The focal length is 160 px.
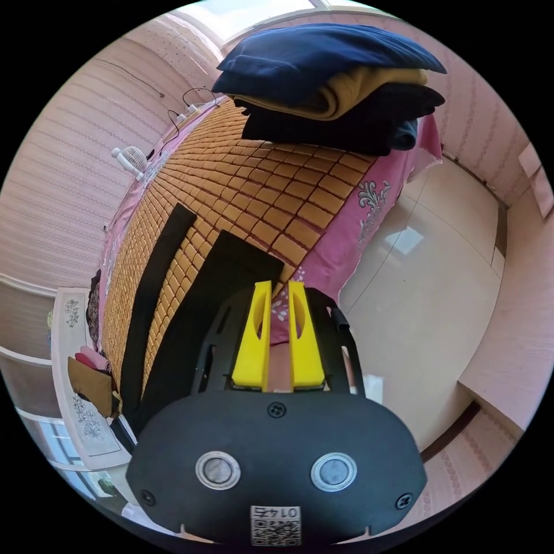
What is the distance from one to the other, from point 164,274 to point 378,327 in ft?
2.20

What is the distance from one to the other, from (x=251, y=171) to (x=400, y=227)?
0.62m

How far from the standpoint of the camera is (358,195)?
167mm

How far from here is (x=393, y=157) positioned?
15.7 cm

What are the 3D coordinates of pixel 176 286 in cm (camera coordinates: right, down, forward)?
(-18.4, 0.6, 26.1)

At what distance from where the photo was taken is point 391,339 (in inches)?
19.18

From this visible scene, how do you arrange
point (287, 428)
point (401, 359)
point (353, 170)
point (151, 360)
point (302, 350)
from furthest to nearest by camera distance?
point (401, 359) → point (151, 360) → point (353, 170) → point (302, 350) → point (287, 428)

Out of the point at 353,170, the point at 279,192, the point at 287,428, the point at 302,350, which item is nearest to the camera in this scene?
the point at 287,428

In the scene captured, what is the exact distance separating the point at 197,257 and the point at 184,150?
527 mm

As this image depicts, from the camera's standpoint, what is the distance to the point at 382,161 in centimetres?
15.4

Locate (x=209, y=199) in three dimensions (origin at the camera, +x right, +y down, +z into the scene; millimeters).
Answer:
(-127, -154, 262)

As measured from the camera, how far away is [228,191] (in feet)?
0.79

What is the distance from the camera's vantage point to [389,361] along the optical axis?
474mm

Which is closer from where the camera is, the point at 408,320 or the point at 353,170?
the point at 353,170

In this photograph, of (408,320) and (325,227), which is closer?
(325,227)

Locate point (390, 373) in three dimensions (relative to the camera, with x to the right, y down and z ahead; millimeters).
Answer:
(416, 332, 461)

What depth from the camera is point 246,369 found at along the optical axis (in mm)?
61

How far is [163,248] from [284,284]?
0.30m

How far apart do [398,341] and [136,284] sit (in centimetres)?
88.1

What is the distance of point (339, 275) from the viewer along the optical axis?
0.22 m

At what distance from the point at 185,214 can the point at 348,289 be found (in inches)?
22.85

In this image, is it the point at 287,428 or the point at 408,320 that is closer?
the point at 287,428

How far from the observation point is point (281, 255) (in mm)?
182
